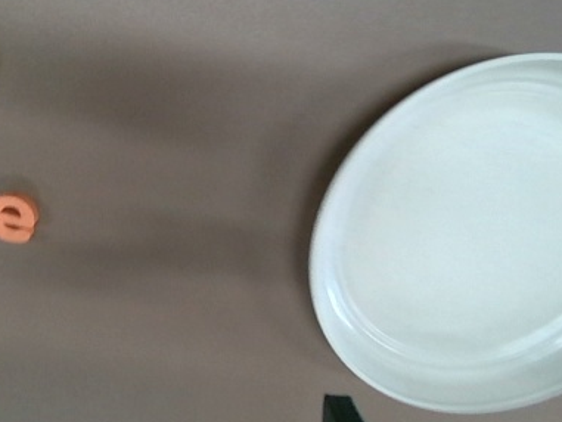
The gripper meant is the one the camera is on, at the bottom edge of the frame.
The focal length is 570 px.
| wrist-cam end effector alignment to the plate at (490, 236) | Right 170 millimetres, up 23 millimetres. |
| the plate at (490, 236) ahead of fingertips along the gripper's axis | 143 millimetres. |
